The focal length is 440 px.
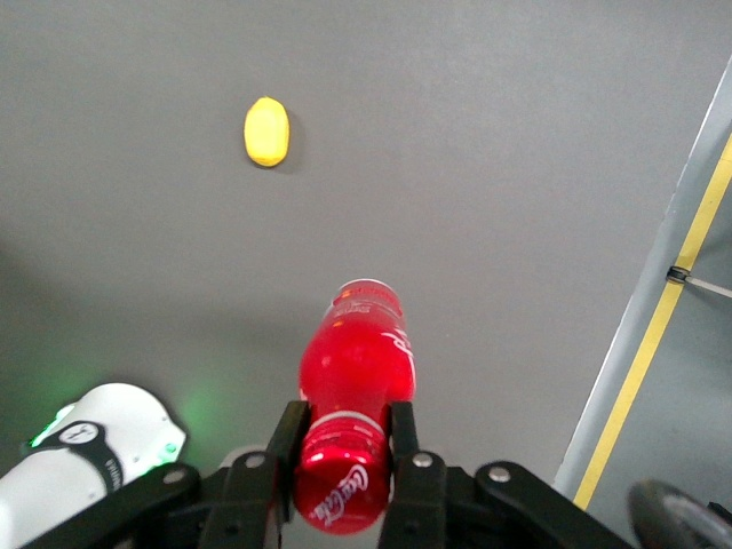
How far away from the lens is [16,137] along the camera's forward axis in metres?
0.575

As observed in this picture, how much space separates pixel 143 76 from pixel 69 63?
0.094 meters

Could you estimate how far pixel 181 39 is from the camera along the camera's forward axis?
0.547 m

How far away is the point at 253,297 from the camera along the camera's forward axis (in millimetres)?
624

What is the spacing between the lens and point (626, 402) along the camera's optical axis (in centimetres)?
160.1

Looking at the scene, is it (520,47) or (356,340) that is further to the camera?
(520,47)

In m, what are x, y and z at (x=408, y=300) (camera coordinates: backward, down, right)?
(-0.625, 0.036, 0.052)

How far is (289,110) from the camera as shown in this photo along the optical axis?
1.857ft

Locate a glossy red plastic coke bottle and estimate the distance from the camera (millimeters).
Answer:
(352,429), 119 millimeters

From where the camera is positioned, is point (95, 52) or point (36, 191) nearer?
point (95, 52)

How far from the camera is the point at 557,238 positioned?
60.4cm

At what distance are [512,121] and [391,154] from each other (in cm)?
16.2

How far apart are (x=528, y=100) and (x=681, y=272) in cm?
126.3

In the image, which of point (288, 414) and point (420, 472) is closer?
point (420, 472)

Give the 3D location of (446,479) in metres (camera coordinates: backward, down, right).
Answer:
(-0.103, 0.048, 0.018)

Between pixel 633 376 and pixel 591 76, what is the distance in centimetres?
136.8

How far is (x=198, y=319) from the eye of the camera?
632 mm

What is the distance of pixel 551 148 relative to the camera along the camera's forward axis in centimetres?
57.6
